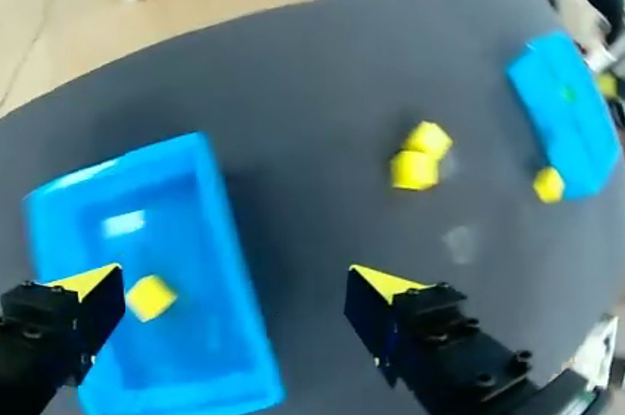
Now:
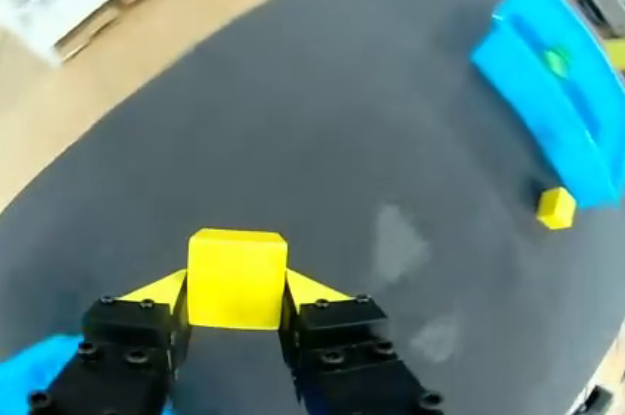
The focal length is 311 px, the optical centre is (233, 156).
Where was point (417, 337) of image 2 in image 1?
[449, 235]
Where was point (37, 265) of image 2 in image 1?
[154, 97]
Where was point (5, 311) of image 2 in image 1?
[87, 136]
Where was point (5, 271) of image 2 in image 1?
[107, 99]
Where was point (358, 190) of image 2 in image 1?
[425, 113]
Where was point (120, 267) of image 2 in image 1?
[244, 110]
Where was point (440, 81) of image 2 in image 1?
[483, 76]
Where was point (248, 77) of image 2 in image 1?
[367, 24]
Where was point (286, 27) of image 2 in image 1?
[395, 7]
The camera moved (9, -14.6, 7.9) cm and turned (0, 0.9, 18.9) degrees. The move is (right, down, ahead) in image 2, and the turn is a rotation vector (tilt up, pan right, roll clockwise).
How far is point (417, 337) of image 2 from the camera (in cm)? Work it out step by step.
In image 1: (449, 235)
Lens distortion: too large to triangulate
Estimated depth ≈ 19.4 cm
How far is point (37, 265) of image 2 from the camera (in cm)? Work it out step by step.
In image 1: (154, 97)
Lens distortion: too large to triangulate
Estimated depth ≈ 26.1 cm
